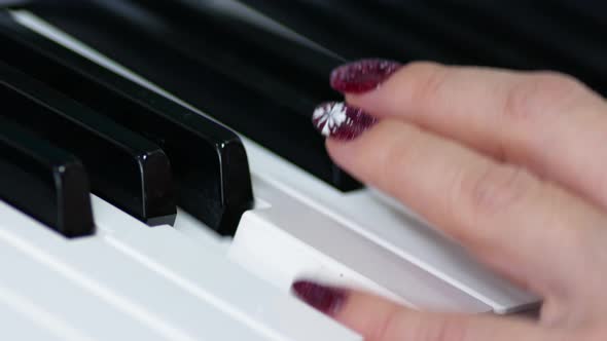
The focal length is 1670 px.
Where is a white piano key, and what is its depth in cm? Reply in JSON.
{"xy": [346, 204], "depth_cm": 34.5}
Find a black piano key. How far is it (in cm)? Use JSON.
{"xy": [216, 82], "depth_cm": 37.2}
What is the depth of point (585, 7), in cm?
37.1
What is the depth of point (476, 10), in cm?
37.7
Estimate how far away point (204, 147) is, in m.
0.326
